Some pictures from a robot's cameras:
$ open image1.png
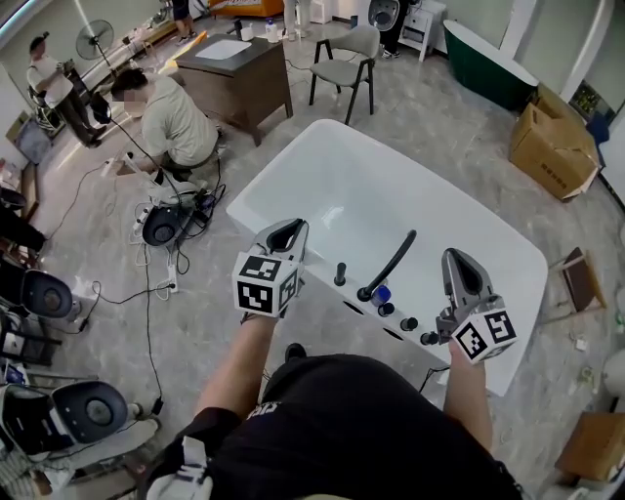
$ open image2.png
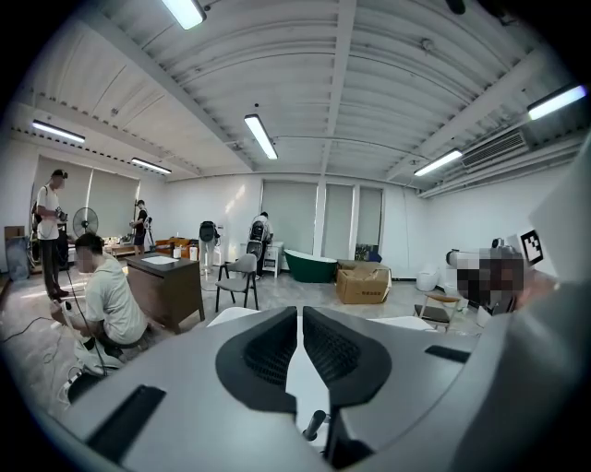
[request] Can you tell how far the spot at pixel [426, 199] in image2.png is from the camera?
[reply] 3.29 meters or so.
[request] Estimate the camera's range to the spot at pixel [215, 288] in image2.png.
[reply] Roughly 2.36 meters from the viewpoint.
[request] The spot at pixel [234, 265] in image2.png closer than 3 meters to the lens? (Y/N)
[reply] Y
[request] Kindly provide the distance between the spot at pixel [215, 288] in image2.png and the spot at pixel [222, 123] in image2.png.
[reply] Looks like 3.00 meters.
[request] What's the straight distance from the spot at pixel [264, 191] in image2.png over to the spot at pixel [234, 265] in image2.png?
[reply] It comes to 2.72 meters.
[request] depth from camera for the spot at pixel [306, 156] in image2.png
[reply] About 3.03 meters from the camera.
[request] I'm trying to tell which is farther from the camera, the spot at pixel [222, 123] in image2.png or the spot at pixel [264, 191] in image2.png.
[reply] the spot at pixel [264, 191] in image2.png
